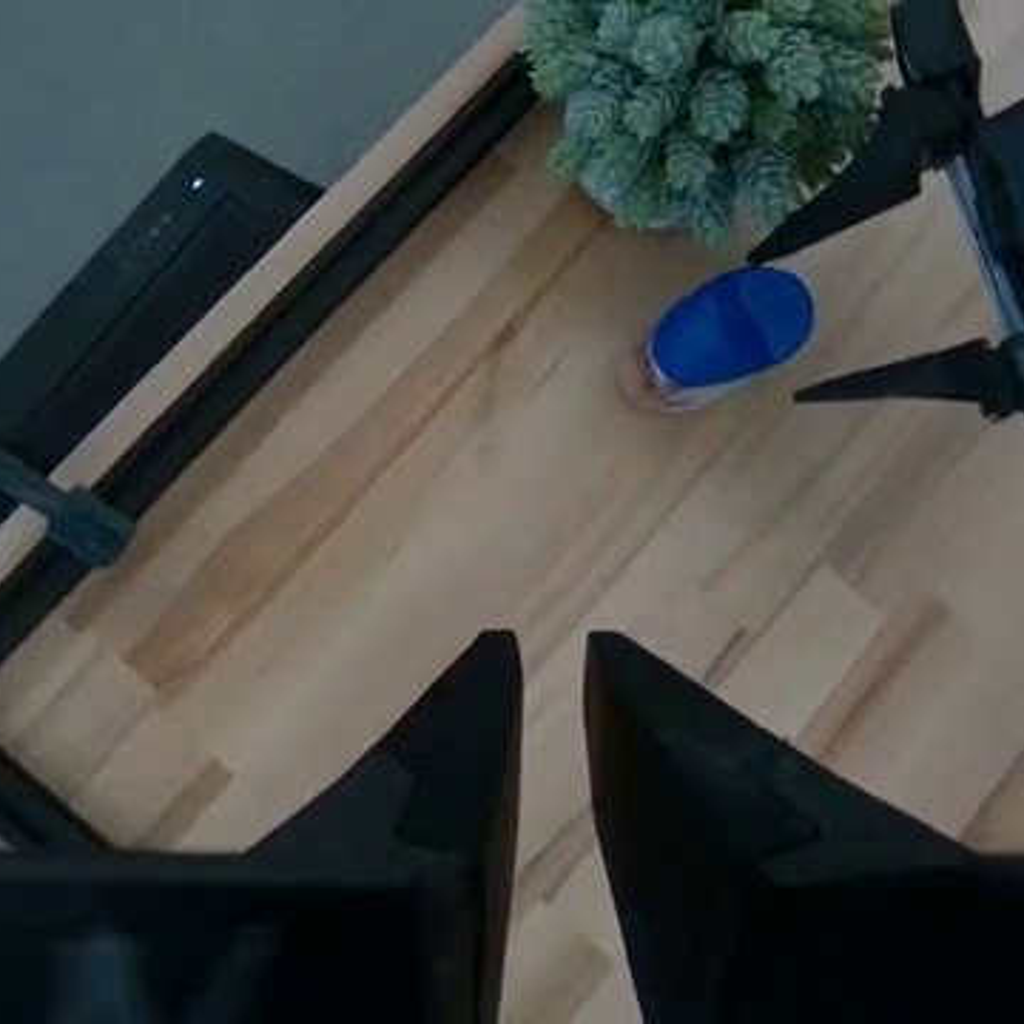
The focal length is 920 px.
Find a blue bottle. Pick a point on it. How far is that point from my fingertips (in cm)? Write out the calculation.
Where the fingertips would meet: at (569, 682), depth ≈ 11.0 cm
Blue bottle: at (735, 328), depth ≈ 35.4 cm
Forward = object depth - fingertip depth = 35.4 - 11.0 = 24.4 cm
Right of the fingertips ≈ 8.7 cm
Down from the fingertips ≈ -9.3 cm
Straight-line distance = √(forward² + right² + down²) = √(24.4² + 8.7² + (-9.3)²) = 27.5 cm
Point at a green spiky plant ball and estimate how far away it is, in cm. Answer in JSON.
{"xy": [715, 89], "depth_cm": 33.1}
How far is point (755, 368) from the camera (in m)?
0.364
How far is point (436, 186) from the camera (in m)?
0.429
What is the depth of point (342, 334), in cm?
42.9
